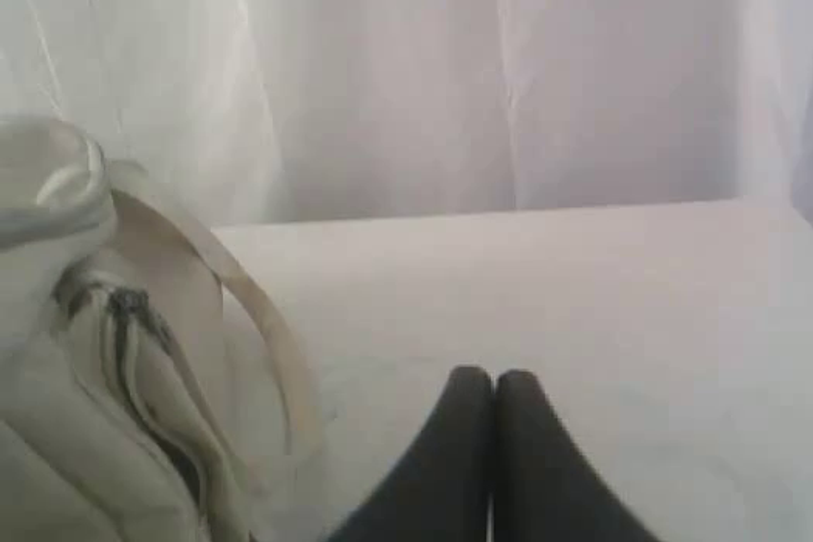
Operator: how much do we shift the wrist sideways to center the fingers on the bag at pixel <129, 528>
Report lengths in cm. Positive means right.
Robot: -12.0
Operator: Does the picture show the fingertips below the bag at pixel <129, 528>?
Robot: no
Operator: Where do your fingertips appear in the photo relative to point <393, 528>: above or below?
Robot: above
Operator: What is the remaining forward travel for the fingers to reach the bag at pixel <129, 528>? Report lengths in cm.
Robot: 10.5
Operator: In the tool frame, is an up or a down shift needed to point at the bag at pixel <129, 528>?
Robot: down
